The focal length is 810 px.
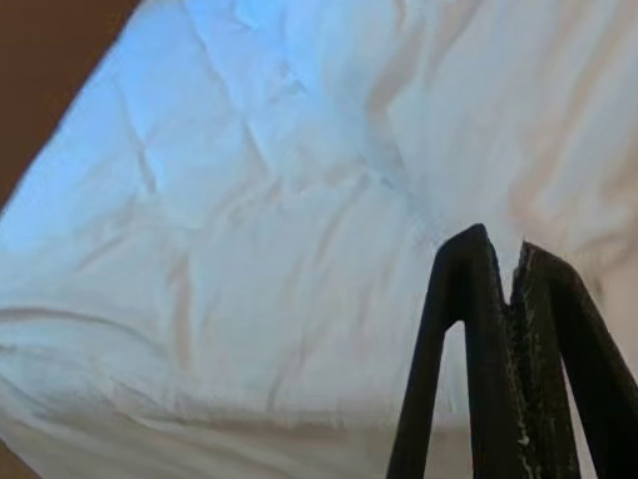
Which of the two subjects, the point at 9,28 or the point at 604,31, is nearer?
the point at 604,31

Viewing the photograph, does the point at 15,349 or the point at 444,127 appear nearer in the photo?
the point at 444,127

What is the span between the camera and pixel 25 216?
91.7 centimetres

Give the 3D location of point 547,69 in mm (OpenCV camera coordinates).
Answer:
(120, -89, 423)

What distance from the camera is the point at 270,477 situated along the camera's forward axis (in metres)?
0.683

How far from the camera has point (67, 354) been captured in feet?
2.450

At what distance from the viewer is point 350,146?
69.1cm

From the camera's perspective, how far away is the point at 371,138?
1.955 feet

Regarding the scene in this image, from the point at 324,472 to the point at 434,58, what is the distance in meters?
0.325

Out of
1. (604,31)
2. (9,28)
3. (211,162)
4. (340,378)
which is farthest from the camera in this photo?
(9,28)

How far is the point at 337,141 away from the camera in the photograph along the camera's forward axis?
0.710 metres

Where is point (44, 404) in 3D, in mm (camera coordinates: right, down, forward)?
(-244, 151, 777)

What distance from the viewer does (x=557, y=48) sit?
0.424m

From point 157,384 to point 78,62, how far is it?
60.39 inches

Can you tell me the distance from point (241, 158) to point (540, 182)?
1.412 feet

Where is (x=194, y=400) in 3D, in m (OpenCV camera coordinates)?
(-0.094, 0.126, 0.647)

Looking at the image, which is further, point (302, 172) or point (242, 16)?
point (242, 16)

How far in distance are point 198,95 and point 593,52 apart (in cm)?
56.2

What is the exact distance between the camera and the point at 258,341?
61.6cm

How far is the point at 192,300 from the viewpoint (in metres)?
0.679

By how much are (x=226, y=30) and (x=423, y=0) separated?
0.421m

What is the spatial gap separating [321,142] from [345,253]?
0.149 m

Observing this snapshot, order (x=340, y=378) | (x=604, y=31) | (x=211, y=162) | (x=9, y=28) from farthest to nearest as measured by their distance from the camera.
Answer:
(x=9, y=28), (x=211, y=162), (x=340, y=378), (x=604, y=31)
